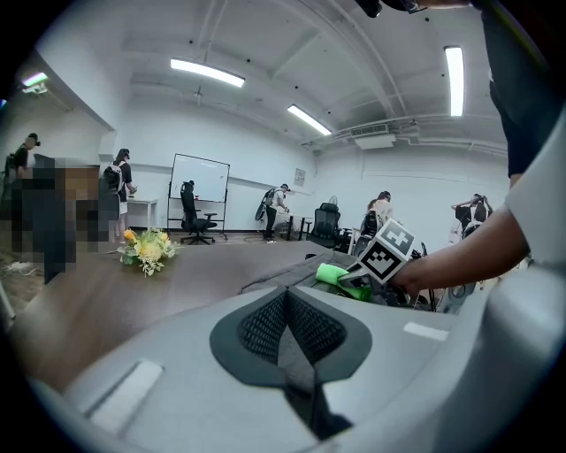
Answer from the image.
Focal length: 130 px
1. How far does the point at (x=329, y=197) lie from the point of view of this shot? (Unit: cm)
398.1 centimeters
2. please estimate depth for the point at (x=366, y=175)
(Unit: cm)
307.6 centimeters
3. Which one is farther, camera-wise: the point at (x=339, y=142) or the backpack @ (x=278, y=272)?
The point at (x=339, y=142)
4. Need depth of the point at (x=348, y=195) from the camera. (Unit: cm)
349.0 centimeters
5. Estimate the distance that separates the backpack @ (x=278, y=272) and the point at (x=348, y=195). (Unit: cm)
374.4 centimeters
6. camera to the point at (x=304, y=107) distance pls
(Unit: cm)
243.4 centimeters
